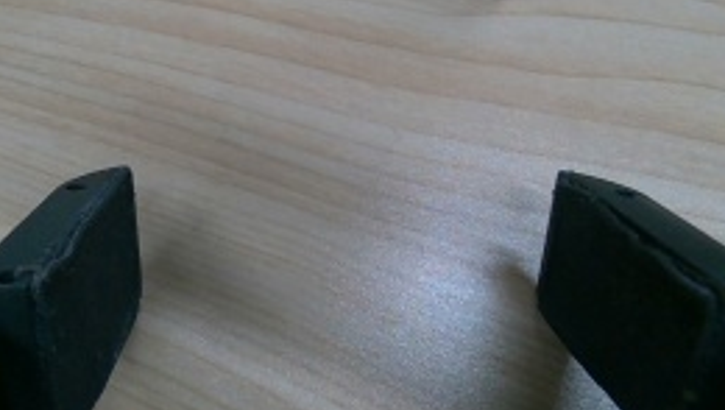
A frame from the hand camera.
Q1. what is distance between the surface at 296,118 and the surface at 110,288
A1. 5.5 cm

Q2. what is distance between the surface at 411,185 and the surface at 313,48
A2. 3.8 cm

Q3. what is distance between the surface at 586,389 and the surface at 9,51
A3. 12.9 cm

